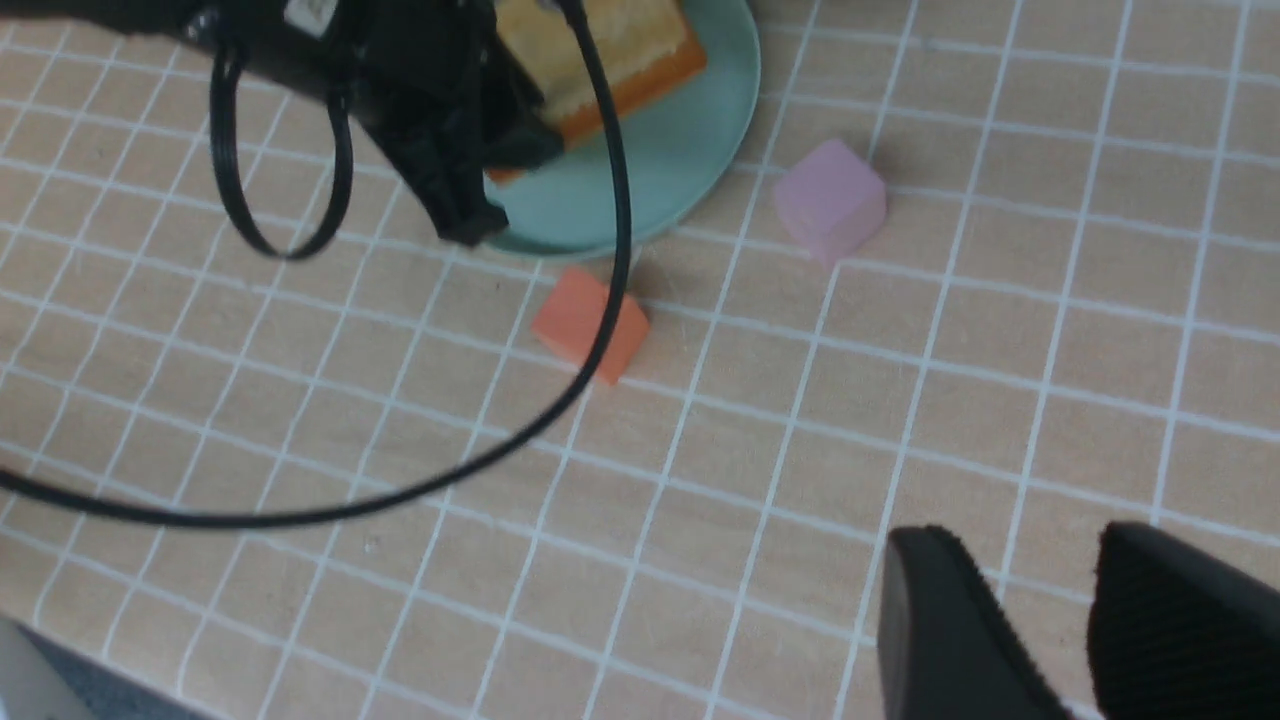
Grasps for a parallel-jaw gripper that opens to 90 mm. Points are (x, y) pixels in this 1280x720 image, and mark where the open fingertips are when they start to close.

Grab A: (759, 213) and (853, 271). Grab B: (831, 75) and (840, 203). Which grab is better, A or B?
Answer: A

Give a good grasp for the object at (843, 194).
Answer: [[771, 180], [882, 265]]

